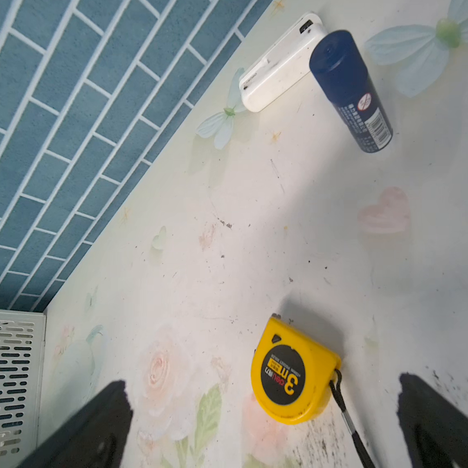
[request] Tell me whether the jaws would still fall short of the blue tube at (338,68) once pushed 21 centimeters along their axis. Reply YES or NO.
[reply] NO
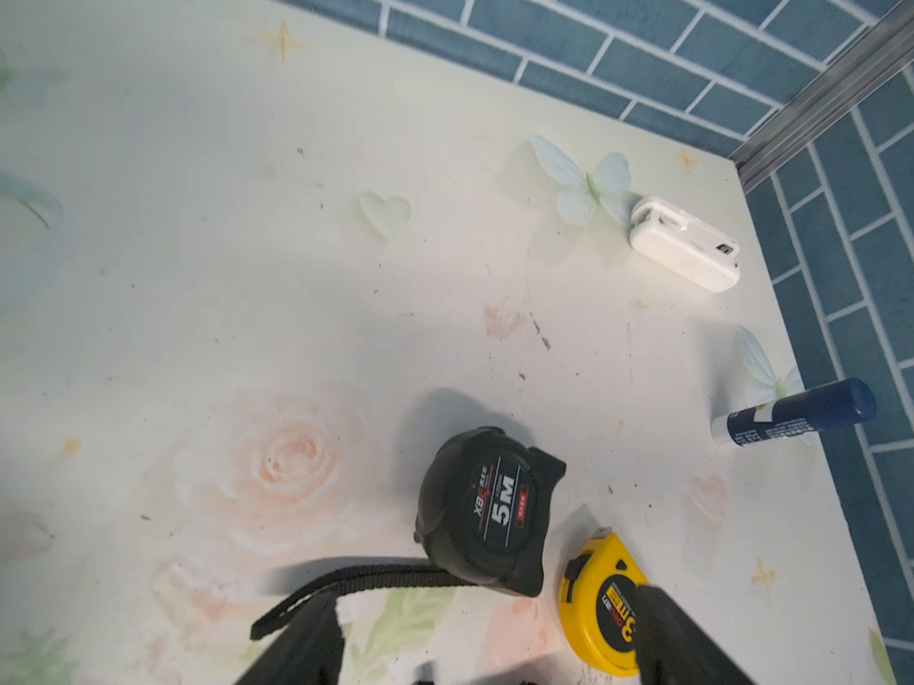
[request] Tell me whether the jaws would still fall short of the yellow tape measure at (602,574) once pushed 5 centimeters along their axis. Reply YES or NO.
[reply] YES
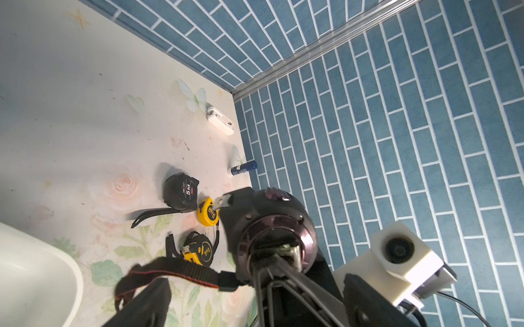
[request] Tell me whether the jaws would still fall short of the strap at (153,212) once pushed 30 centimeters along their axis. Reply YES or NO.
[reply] NO
